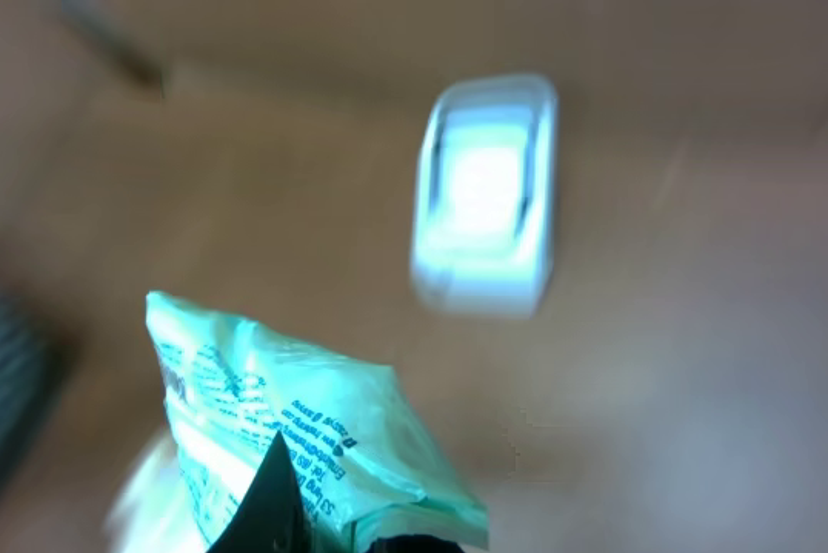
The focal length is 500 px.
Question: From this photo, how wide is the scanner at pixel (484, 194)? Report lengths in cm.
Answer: Looks like 9.7 cm.

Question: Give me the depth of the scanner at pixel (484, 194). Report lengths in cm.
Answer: Looks like 34.7 cm.

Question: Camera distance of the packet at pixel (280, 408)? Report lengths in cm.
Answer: That's 9.8 cm.

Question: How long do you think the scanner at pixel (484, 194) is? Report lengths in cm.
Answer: About 19.5 cm, I think.

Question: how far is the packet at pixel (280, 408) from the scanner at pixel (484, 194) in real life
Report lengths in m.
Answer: Roughly 0.283 m.

